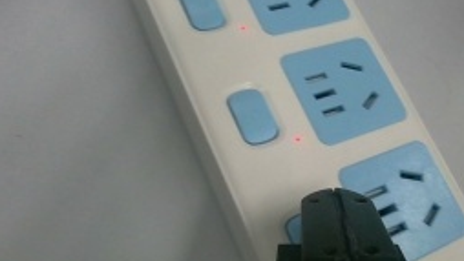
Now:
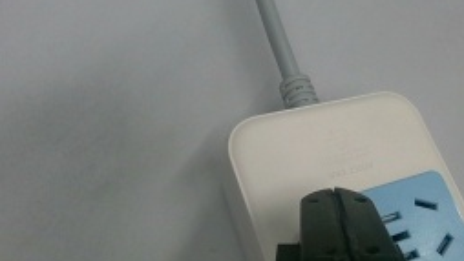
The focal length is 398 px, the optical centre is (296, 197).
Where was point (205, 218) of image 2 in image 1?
[111, 12]
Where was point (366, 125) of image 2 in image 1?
out of view
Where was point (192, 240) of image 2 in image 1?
[100, 28]
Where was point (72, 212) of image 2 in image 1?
out of view
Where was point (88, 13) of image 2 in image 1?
out of view
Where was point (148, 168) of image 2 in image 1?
out of view
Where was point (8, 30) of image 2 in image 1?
out of view
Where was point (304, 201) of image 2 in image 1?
on the gripper
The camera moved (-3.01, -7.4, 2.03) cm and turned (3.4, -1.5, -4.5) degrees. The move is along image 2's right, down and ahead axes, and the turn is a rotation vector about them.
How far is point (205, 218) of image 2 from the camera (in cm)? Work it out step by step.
Match in image 1: (111, 12)
Lens distortion: small
Corrected for the turn = (111, 12) rotated by (-3.4, 1.5, 4.5) degrees = (142, 29)
Shift in y = 29 − 218 = -189 px
Pixels from centre = 29 − 197 = -168 px
Depth = (focal length × move down − pixels from centre × move ahead) / shift = (398 × (-7.4) − (-168) × 2.03) / (-189) = (-2945.2 − (-341.04)) / (-189) = -2604.16 / (-189) = 13.8 cm
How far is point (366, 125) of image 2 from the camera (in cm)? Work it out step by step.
Match in image 1: out of view, so can't triangulate
Depth by eye ≈ 13.2 cm
